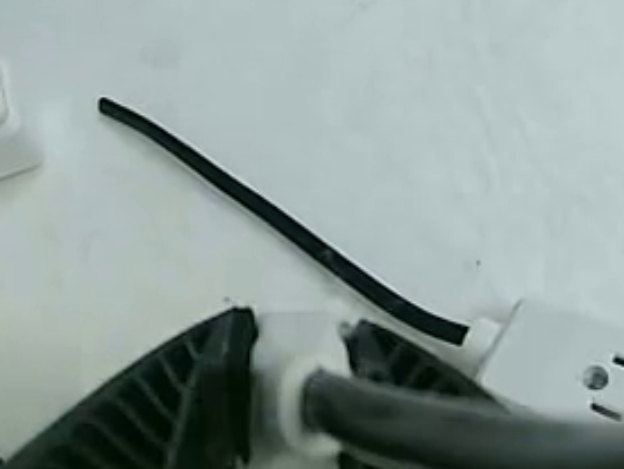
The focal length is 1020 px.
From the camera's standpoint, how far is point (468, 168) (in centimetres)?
27.2

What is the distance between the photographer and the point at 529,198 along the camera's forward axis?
0.871ft

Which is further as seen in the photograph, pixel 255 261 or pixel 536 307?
pixel 255 261

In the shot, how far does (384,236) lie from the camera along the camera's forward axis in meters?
0.269

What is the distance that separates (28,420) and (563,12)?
18.3 centimetres

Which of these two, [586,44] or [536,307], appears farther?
[586,44]

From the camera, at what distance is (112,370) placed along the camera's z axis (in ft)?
0.876

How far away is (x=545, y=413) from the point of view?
0.726 feet

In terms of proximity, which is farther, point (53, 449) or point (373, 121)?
point (373, 121)

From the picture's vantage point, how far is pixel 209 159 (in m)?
0.288

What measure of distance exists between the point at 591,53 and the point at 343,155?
7.5cm

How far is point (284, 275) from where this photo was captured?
0.269 metres

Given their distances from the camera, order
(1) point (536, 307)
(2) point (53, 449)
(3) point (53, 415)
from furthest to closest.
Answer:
1. (3) point (53, 415)
2. (1) point (536, 307)
3. (2) point (53, 449)

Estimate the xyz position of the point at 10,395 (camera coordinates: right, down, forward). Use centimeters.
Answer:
(-7.7, 4.1, 26.9)

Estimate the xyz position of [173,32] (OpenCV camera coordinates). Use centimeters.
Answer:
(-4.2, -6.1, 31.0)

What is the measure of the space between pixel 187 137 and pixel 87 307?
5.6 centimetres

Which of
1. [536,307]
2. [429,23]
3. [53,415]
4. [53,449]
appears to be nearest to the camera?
[53,449]

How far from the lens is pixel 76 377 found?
0.880 ft

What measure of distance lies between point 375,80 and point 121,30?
8.3 cm

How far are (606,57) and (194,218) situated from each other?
123 mm

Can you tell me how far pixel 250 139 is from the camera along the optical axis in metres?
0.289

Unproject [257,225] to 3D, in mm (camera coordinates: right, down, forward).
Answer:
(-15, -2, 277)

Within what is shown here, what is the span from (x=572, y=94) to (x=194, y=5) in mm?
118
